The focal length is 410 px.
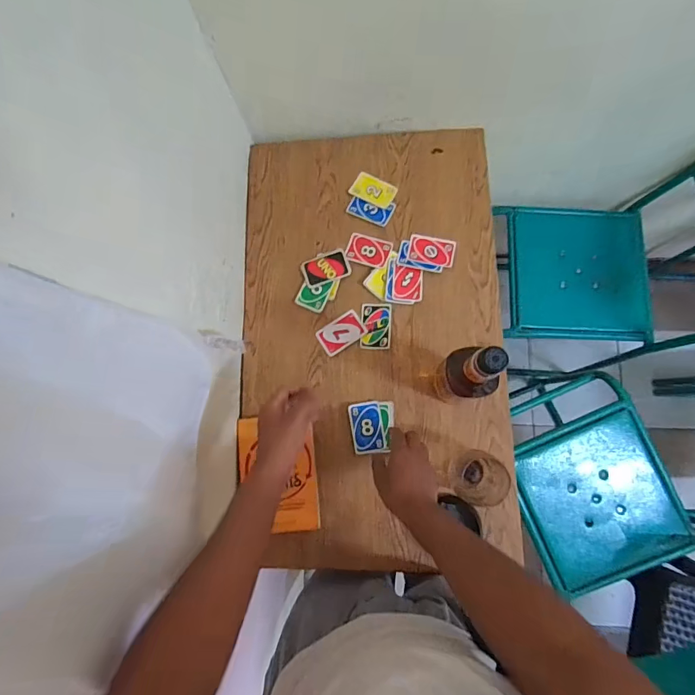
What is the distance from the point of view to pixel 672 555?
0.905 m

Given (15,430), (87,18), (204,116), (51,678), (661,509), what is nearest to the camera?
(15,430)

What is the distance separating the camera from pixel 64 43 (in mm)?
388

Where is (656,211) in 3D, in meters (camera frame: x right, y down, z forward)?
(0.942, -0.414, 1.237)

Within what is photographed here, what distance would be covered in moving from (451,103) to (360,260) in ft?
1.313

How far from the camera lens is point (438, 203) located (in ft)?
2.558

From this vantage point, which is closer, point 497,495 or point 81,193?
point 81,193

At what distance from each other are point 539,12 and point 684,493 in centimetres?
147.3

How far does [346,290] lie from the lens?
0.766 m

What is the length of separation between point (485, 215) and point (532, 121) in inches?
9.14

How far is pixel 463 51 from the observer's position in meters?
0.795

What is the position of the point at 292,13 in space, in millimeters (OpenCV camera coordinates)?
(-103, -630, 766)

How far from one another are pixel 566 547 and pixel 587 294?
23.12 inches

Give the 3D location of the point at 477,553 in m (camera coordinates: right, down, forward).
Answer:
(0.139, 0.219, 0.434)

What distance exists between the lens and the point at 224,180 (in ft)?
2.291

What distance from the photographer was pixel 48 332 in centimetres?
29.6

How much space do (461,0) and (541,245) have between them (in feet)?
1.753

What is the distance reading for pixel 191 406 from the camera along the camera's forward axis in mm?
480

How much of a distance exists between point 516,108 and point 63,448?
36.28 inches

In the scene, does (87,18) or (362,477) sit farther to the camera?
(362,477)

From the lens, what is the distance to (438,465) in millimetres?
690

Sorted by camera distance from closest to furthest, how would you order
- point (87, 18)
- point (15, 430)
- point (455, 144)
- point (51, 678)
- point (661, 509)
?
1. point (15, 430)
2. point (51, 678)
3. point (87, 18)
4. point (455, 144)
5. point (661, 509)

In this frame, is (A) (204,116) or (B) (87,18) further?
(A) (204,116)
